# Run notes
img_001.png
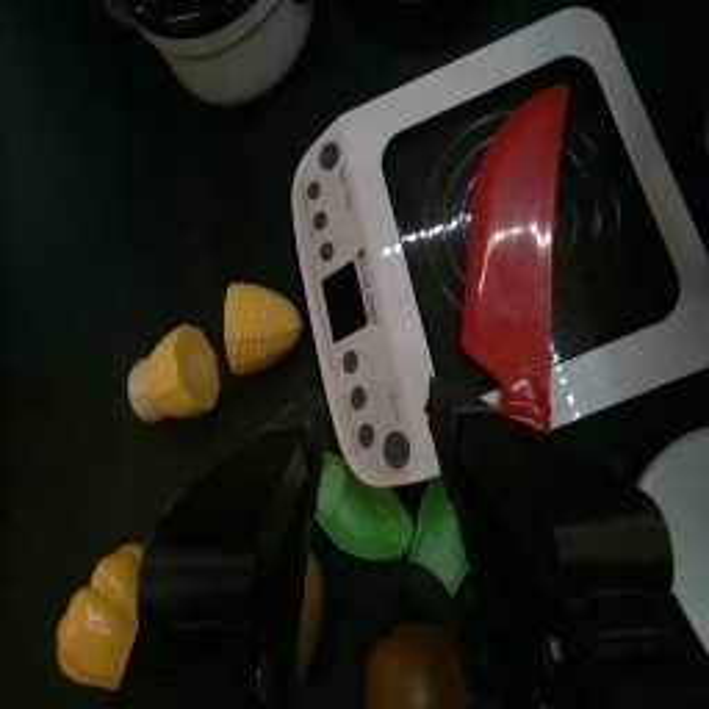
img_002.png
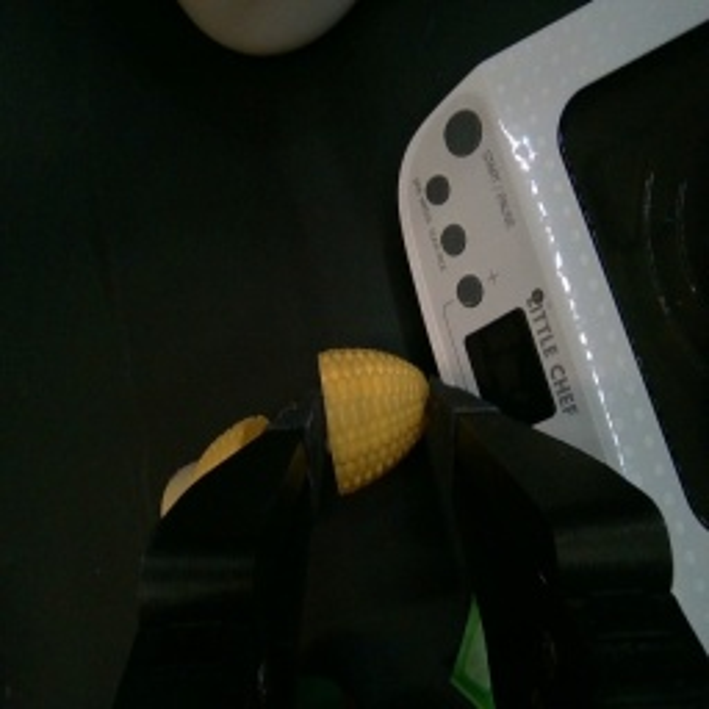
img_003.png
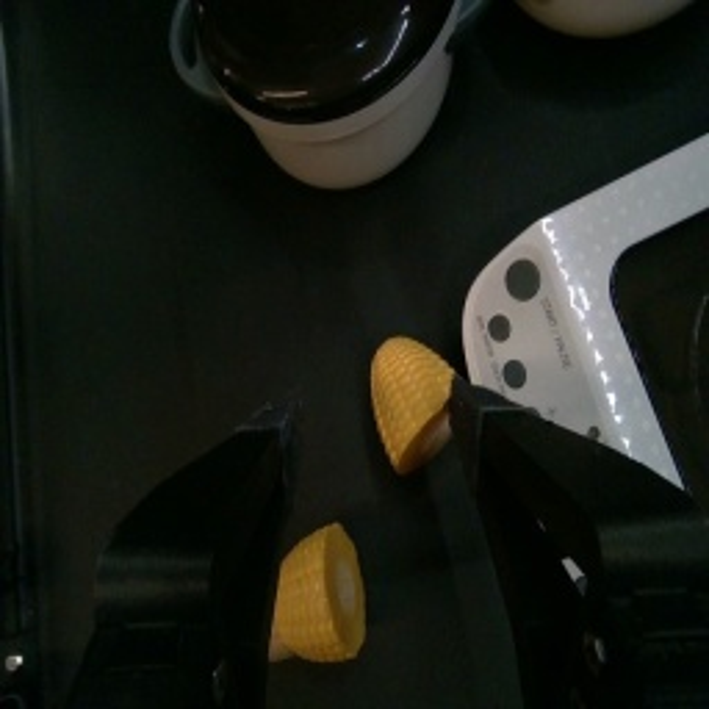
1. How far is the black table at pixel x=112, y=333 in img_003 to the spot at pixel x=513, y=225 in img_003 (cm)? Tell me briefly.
Straight line: 21.1 centimetres.
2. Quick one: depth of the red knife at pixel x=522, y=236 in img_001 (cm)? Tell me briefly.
Close to 19.1 centimetres.
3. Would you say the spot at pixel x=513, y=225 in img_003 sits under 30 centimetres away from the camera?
Yes
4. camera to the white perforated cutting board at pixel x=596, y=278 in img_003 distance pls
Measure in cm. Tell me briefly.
Approximately 15.5 centimetres.
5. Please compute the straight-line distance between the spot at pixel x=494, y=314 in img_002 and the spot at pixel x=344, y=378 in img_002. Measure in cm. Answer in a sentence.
It's about 5.1 centimetres.
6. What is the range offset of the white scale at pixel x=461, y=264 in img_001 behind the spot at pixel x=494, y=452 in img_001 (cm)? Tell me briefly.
Just about 11.3 centimetres.
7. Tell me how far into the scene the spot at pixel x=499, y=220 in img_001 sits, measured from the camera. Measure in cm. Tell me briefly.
Depth: 19.5 centimetres.
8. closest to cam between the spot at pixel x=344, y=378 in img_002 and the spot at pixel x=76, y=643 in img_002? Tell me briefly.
Going with the spot at pixel x=344, y=378 in img_002.
